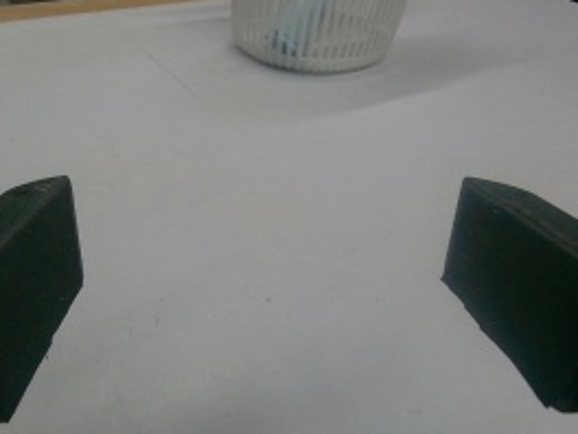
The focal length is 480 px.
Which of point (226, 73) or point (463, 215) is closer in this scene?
point (463, 215)

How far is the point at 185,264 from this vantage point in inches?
7.36

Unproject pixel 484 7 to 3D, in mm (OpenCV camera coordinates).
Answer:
(211, -227, 547)

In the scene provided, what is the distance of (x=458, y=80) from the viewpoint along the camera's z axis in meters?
0.38

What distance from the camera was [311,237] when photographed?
21.1cm

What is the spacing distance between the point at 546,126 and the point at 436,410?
0.813ft

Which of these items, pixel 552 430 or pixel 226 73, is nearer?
pixel 552 430

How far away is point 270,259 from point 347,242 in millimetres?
37

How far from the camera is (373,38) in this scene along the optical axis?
35.1 cm

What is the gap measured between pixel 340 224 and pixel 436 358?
2.91 inches

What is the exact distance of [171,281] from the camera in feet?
0.59

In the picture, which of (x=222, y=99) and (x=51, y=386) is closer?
(x=51, y=386)

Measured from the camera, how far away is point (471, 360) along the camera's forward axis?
17.4 centimetres

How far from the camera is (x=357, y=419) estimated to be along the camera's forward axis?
149 mm

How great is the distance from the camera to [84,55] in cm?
32.1

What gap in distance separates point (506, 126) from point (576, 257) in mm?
274

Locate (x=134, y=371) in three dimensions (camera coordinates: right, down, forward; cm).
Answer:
(-5.0, 5.0, 14.8)
